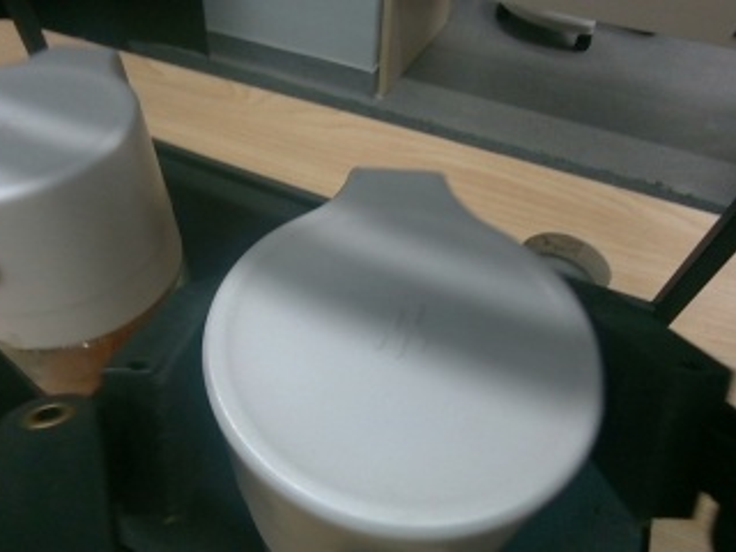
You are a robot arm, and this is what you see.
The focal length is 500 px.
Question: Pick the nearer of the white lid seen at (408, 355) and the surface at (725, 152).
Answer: The white lid seen at (408, 355)

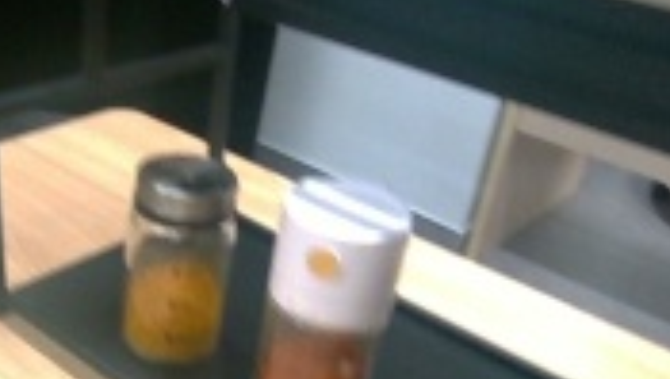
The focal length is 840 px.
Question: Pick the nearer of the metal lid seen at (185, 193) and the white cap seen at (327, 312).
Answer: The white cap

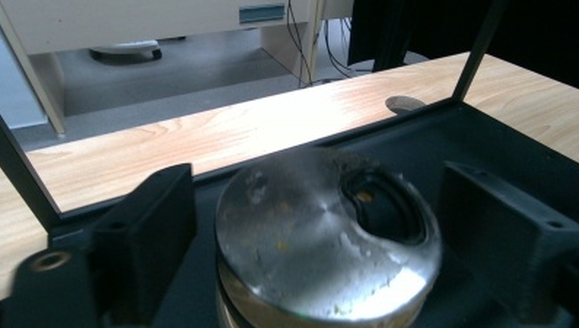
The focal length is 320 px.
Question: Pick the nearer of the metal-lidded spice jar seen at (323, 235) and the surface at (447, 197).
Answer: The metal-lidded spice jar seen at (323, 235)

